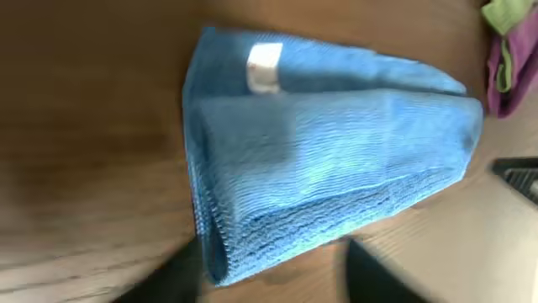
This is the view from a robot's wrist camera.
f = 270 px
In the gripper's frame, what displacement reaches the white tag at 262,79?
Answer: 0.4 cm to the left, 4.1 cm up, 8.7 cm forward
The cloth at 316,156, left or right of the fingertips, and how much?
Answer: 2.7 cm to the right
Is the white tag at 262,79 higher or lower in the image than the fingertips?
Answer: higher
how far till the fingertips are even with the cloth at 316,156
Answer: 6.9 cm
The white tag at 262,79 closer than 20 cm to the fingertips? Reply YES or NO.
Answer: YES
